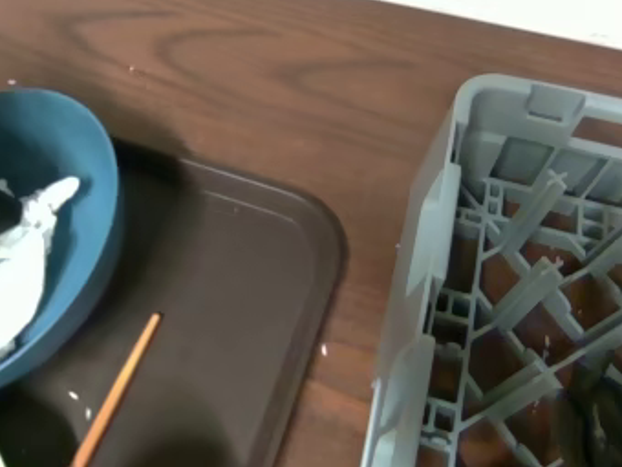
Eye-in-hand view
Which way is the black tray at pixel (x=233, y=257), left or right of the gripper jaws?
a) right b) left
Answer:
b)
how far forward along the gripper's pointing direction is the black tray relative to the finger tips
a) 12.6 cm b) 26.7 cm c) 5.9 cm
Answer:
b)
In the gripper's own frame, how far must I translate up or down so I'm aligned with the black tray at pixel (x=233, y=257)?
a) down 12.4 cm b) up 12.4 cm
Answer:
a)
